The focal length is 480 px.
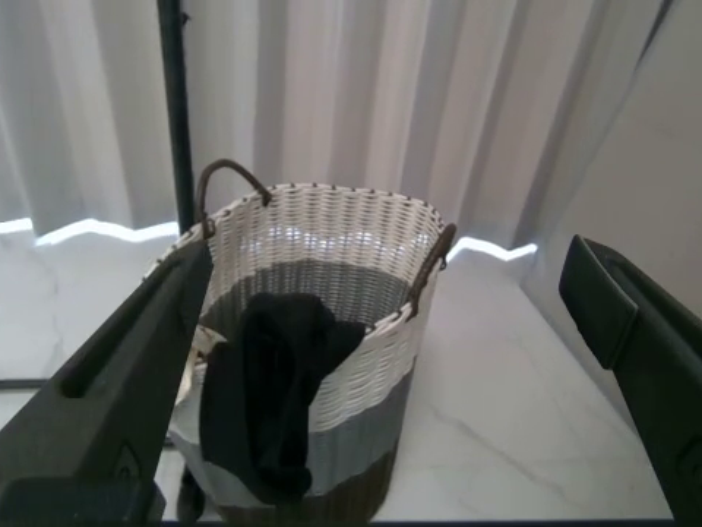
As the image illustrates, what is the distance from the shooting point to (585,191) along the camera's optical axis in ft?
4.19

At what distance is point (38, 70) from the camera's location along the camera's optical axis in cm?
106.5

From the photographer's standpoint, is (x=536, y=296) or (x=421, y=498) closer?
(x=421, y=498)

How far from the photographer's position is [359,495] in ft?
2.26

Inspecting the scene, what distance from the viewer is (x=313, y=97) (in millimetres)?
1182

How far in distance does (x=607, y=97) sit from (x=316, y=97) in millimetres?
754

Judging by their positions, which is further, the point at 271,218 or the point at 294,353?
the point at 271,218

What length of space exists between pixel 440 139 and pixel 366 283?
0.59 meters

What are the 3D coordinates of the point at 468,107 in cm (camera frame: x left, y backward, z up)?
(-30.5, -122.2, 40.5)

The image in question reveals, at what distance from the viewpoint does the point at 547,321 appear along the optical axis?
1295mm

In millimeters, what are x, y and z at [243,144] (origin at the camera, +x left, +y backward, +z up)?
(277, -1215, 307)

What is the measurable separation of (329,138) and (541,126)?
0.57 metres

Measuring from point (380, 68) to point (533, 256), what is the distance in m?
0.73

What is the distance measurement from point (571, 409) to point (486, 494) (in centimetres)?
33.3

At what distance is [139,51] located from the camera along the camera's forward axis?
1.06m

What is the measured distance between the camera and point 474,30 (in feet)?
3.63

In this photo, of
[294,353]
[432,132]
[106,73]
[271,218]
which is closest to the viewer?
[294,353]

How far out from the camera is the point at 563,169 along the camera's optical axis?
133.9 cm

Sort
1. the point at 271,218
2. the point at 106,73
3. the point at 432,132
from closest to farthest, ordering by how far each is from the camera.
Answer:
1. the point at 271,218
2. the point at 106,73
3. the point at 432,132

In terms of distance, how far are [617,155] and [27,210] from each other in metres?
1.53

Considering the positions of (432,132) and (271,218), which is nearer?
(271,218)

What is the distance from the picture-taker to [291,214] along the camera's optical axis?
0.79 metres

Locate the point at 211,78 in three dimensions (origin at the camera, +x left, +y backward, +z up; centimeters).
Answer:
(33.2, -111.7, 44.0)
